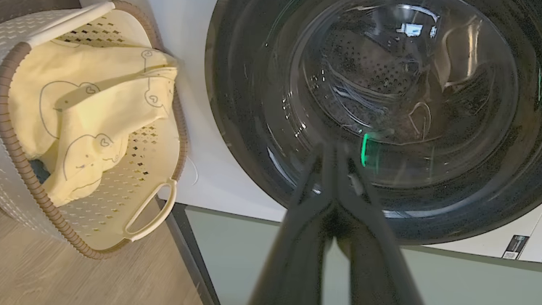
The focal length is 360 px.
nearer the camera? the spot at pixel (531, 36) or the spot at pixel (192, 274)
Should be the spot at pixel (531, 36).
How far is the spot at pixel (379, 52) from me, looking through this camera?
Approximately 0.435 metres.
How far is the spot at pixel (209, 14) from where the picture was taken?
Approximately 0.462 metres.
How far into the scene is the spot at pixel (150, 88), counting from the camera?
Looks like 0.480 metres.
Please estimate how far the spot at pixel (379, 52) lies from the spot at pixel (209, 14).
Just about 0.227 metres.
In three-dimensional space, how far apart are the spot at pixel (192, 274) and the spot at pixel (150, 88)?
Estimated: 0.745 metres.
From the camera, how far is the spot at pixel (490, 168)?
I'd say 0.444 metres.
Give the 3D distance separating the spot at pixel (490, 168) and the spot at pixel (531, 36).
Roughly 0.189 metres.
